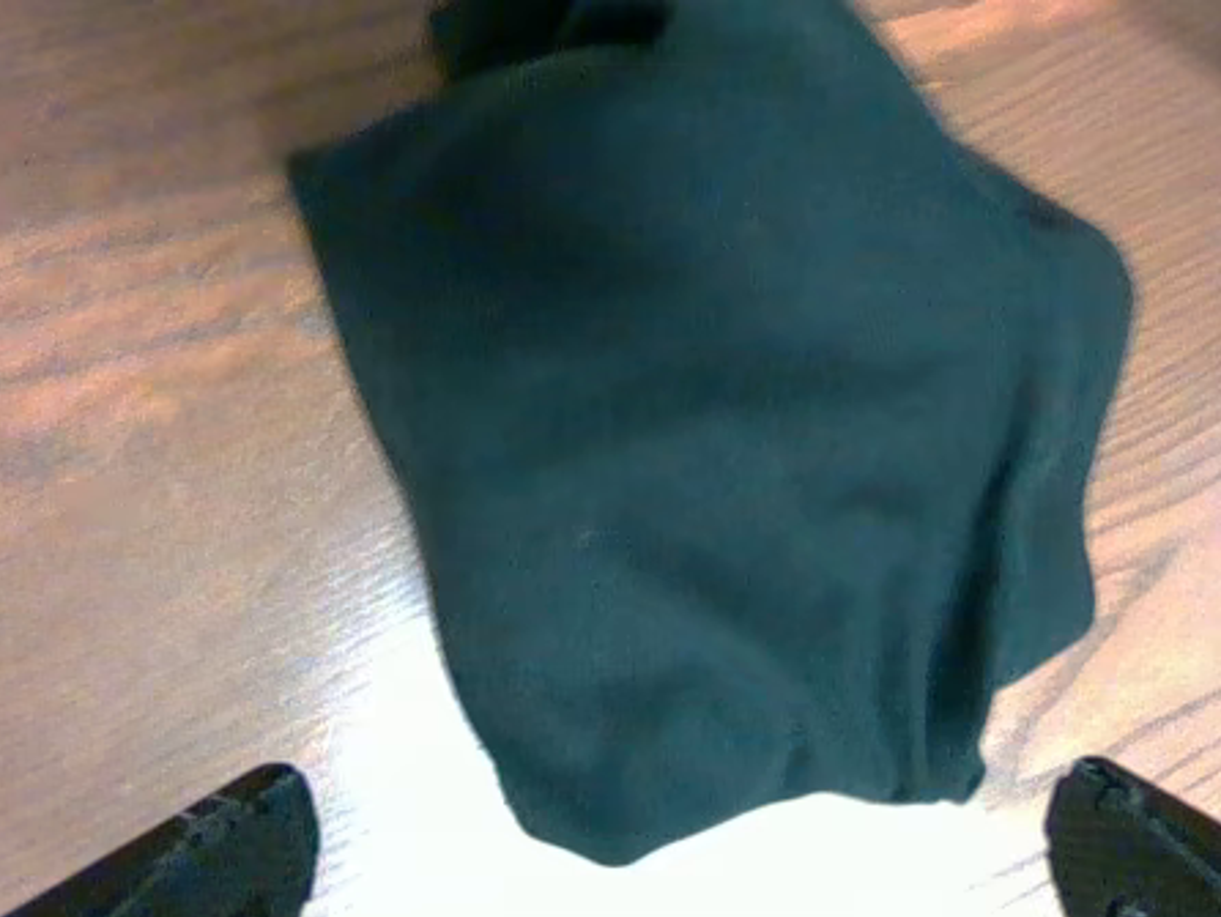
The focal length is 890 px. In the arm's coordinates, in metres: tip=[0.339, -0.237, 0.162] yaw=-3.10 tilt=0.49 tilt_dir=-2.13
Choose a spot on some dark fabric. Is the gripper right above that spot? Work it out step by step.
Dark fabric: pixel (729, 327)
Going straight down, the gripper lands at: (522, 594)
Error right in the picture ≈ 0.055 m
Error up in the picture ≈ 0.070 m
Picture right, in the arm's axes = (cos(yaw), sin(yaw)) = (cos(-3.10), sin(-3.10)) = (-0.999, -0.042)
Picture up, in the arm's axes = (-sin(yaw), cos(yaw)) = (0.042, -0.999)
Move = error right * picture right + error up * picture up = 0.055 * (-0.999, -0.042) + 0.070 * (0.042, -0.999) = (-0.052, -0.072) m
New position = tip + move = (0.339, -0.237) + (-0.052, -0.072) = (0.287, -0.309) m
Distance to move = sqrt((-0.052)^2 + (-0.072)^2) = 0.089 m
Lined up (within 0.02 m)? 0.089 >= 0.02, so no
